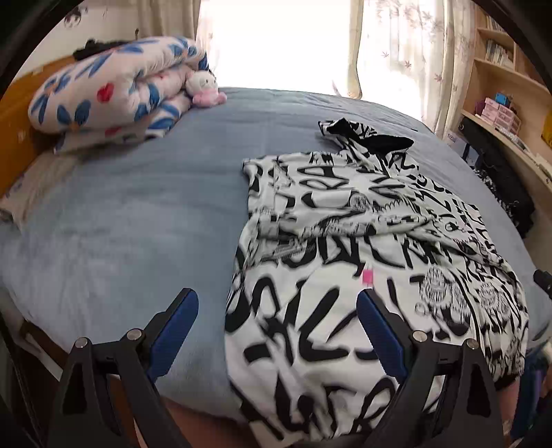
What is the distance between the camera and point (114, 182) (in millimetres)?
410

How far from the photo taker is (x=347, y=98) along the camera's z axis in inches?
43.33

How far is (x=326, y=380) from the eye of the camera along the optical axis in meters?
0.155

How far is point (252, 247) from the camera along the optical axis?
0.278 m

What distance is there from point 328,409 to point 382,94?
1.616m

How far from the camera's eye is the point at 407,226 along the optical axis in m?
0.328

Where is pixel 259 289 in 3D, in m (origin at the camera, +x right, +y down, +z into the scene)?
(-0.016, 0.061, 0.227)

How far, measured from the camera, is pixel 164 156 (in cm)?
49.7

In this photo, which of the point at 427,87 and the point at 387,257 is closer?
the point at 387,257

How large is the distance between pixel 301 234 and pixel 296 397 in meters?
0.220

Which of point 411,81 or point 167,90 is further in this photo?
point 411,81

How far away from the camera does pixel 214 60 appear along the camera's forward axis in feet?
3.233

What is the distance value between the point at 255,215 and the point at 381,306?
0.254m

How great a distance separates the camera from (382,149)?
53.8 cm

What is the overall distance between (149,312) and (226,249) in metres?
0.138

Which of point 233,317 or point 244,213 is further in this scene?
point 244,213

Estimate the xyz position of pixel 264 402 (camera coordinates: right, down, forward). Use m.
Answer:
(-0.009, 0.156, 0.150)
